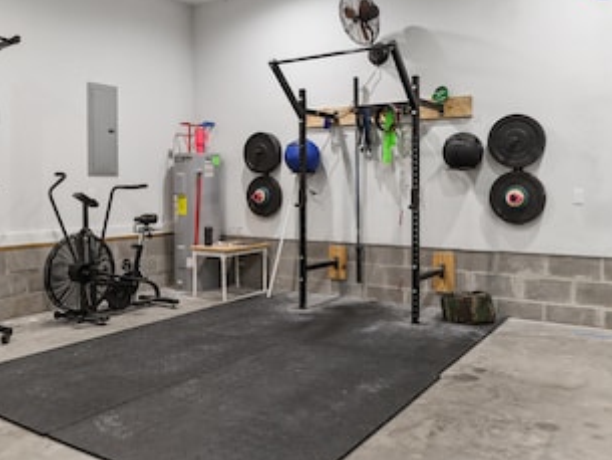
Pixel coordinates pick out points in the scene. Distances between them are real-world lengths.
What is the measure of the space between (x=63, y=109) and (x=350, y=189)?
3067 millimetres

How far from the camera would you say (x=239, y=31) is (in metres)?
6.79

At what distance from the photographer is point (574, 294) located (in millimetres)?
5251

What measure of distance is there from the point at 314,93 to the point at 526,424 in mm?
4229

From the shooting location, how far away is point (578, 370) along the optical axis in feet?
13.2

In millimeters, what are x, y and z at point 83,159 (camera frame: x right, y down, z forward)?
(-2318, -734, 5742)

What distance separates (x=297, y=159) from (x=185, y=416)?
146 inches

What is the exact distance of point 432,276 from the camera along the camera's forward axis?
5.54 meters

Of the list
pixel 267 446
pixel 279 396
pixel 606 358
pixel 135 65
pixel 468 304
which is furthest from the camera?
pixel 135 65

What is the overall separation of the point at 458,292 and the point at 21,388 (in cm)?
371

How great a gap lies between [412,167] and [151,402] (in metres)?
3.12

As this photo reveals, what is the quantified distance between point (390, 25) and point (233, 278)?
3.31 meters

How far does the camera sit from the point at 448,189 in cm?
568

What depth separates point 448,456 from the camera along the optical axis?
2711 millimetres

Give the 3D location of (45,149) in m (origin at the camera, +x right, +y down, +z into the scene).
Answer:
(-2.55, -0.79, 5.36)

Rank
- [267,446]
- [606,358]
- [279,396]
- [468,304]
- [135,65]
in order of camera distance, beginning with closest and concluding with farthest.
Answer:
[267,446], [279,396], [606,358], [468,304], [135,65]

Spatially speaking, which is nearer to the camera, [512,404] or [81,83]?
[512,404]

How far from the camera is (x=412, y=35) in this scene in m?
5.79

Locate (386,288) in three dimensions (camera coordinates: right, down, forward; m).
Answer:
(0.79, 0.57, 6.07)

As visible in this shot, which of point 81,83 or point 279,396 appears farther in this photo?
point 81,83

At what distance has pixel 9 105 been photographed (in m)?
5.02

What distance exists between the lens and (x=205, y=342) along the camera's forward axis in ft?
14.7

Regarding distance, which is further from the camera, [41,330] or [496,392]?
[41,330]
